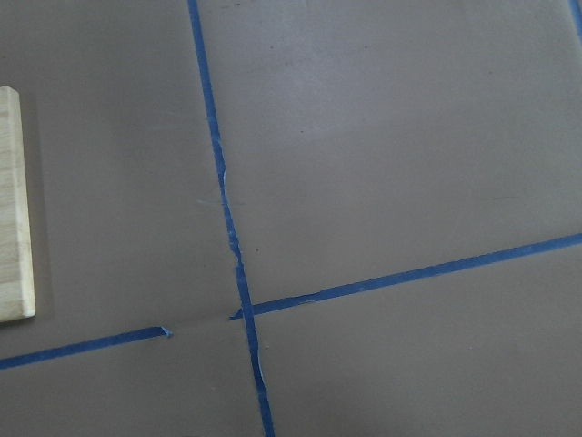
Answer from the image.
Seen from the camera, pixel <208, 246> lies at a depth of 0.426 meters.
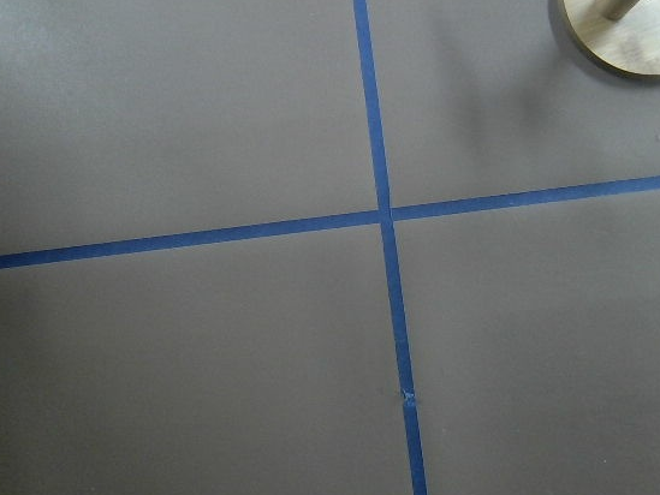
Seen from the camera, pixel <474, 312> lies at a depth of 0.403 meters.
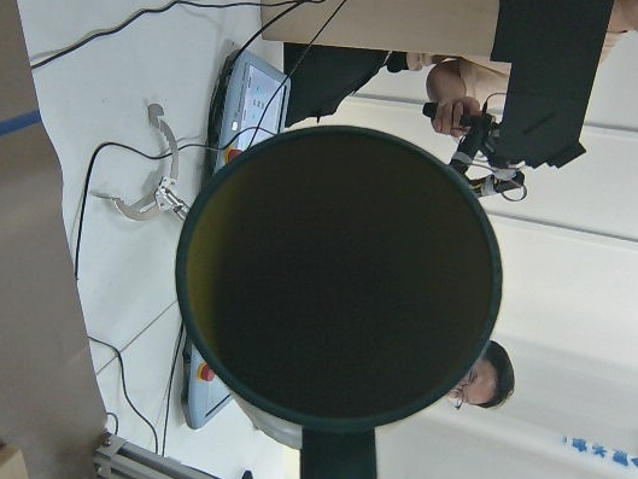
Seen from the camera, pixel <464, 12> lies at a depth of 0.855 meters.
